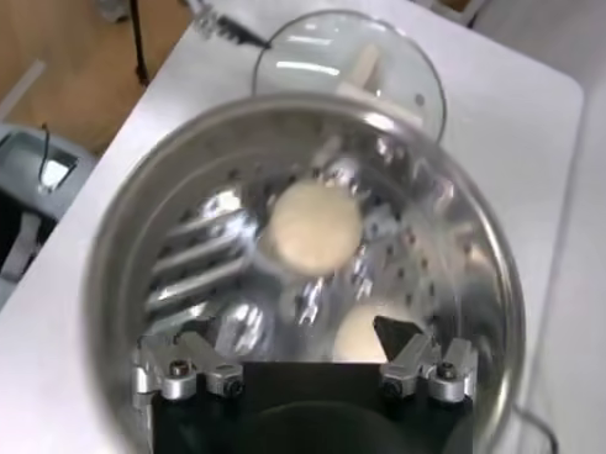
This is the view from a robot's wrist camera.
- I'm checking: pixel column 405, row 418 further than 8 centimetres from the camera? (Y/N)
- Y.
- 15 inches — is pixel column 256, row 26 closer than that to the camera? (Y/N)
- N.
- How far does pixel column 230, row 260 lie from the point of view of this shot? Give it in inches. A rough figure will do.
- 13 inches.
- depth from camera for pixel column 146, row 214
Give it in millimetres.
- 304 millimetres.
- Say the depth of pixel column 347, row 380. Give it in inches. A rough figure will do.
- 6 inches.
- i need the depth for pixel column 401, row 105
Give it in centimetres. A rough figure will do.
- 60 centimetres.
